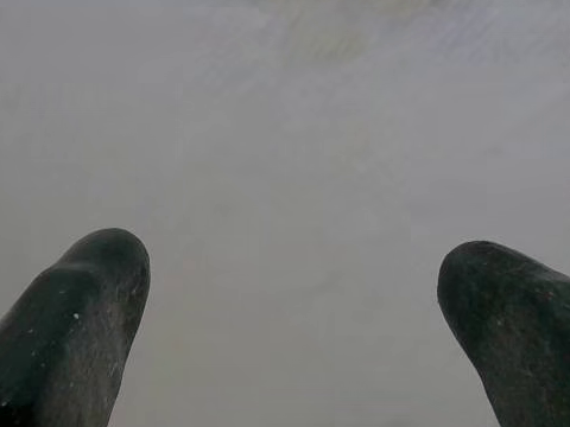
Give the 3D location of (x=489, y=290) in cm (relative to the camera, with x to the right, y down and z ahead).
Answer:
(3.6, 1.4, 8.7)

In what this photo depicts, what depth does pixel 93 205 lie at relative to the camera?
289mm

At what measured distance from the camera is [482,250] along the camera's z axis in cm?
9.5

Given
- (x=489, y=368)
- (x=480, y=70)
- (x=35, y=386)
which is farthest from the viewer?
(x=480, y=70)

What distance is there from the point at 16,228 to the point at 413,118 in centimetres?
25.8

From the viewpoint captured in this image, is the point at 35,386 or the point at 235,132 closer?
the point at 35,386

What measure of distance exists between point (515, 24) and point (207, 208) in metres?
0.173

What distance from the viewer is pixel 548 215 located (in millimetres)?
242

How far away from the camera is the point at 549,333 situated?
70 millimetres

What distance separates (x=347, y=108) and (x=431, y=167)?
0.167ft

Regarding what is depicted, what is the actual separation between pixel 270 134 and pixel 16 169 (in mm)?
160

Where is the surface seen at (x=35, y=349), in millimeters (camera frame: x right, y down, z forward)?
(-32, 17, 60)

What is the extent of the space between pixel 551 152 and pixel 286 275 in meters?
0.153

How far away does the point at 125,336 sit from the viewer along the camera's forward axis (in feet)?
0.293

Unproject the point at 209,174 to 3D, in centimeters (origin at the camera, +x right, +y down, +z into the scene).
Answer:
(-4.1, -2.1, 26.2)

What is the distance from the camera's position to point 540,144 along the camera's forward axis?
223mm

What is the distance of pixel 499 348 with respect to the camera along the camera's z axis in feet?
0.276

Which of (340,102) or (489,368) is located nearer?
(489,368)

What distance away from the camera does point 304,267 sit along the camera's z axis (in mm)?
287

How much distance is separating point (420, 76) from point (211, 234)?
0.144 m

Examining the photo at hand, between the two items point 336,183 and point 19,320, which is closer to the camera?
point 19,320

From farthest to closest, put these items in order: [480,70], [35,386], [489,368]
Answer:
[480,70] > [489,368] > [35,386]

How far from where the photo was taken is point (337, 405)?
0.361 m
